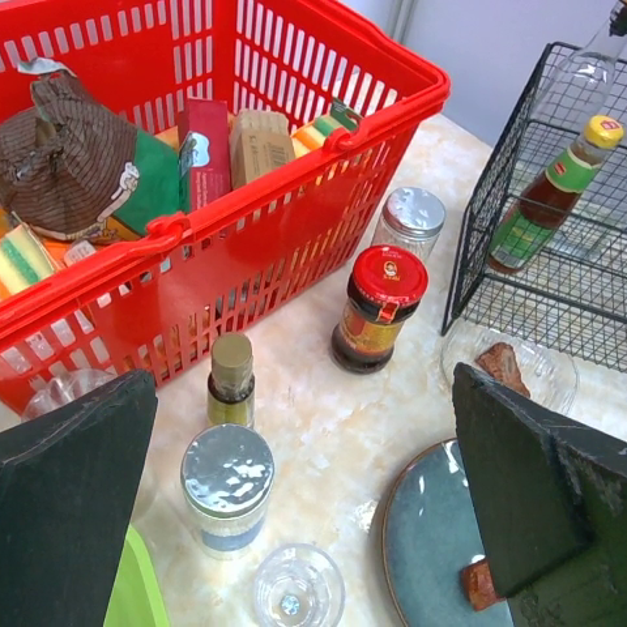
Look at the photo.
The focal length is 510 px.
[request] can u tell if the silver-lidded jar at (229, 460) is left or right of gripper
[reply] left
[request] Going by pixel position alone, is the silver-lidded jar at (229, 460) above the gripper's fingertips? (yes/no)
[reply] no
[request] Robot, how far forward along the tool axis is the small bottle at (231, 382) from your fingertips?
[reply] ~11.8 cm
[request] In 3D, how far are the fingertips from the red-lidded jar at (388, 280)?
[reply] ~30.1 cm
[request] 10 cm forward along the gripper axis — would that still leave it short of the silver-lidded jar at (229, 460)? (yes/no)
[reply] no
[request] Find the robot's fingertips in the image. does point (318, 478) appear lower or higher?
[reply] lower
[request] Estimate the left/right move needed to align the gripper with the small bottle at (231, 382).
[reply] left 5.0 cm
